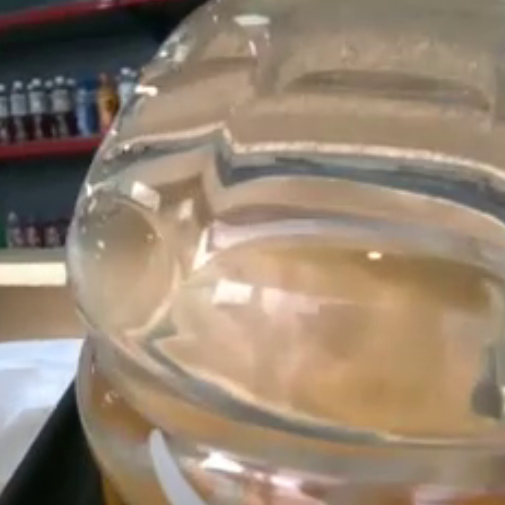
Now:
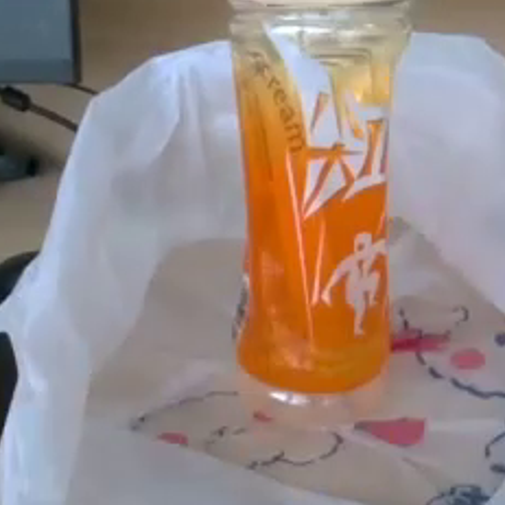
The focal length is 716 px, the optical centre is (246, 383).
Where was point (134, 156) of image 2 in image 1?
out of view
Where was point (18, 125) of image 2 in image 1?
out of view
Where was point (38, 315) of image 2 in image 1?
out of view
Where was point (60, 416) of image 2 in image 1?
out of view
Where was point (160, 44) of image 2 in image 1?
out of view
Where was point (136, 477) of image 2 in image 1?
out of view
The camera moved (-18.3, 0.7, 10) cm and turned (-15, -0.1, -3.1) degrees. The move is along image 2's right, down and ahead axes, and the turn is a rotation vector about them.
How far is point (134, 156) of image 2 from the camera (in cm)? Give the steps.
Same point in image 1: out of view, so can't triangulate
Depth ≈ 36.0 cm
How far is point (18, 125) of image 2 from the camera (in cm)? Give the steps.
Same point in image 1: out of view, so can't triangulate
Depth ≈ 67.8 cm
